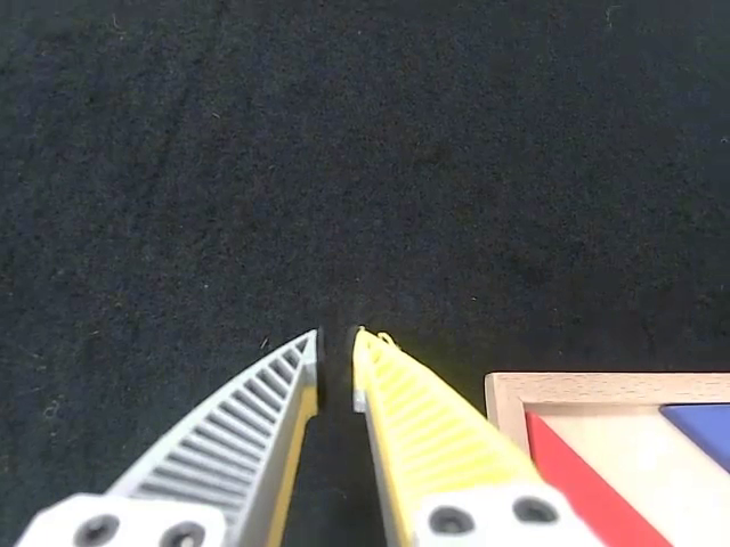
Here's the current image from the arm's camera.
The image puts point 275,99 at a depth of 21.7 cm.
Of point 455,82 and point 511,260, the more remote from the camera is point 455,82.
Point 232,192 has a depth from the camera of 19.8 cm.
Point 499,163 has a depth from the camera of 22.0 cm.
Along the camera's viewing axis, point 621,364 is 19.2 cm out.
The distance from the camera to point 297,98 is 21.9 cm.
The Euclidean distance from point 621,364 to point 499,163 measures 9.2 cm.
